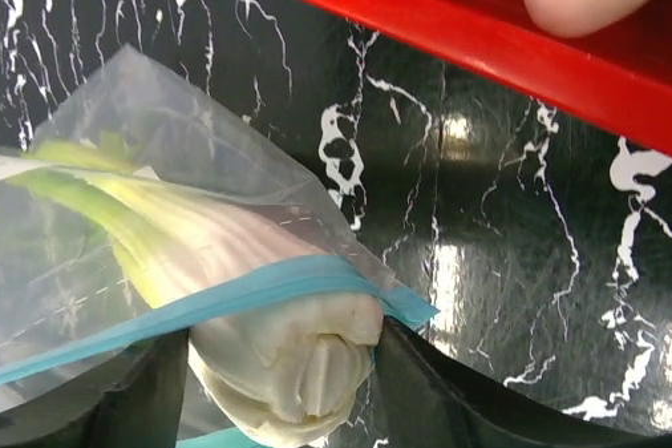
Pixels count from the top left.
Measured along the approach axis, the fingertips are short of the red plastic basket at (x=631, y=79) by 3 centimetres.
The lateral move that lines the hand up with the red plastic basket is 8 centimetres right.
